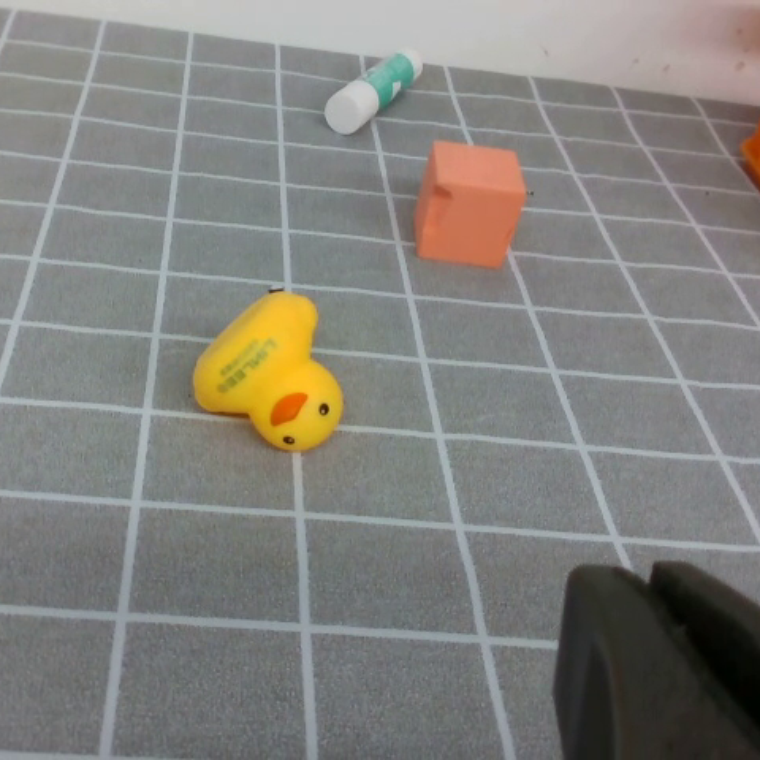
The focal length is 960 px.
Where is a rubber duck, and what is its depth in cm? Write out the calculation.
Position in the image: (268, 380)
Opposite edges: (219, 335), (343, 399)
Apparent span = sqrt((343 - 219)**2 + (399 - 335)**2) = 140 px
Physical span ~ 4.5 cm
Depth = focal length * physical span / apparent span = 960 * 4.5 / 140 = 30.9 cm
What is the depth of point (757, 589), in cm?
29.6
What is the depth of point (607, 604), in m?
0.099
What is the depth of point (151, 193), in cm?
41.5
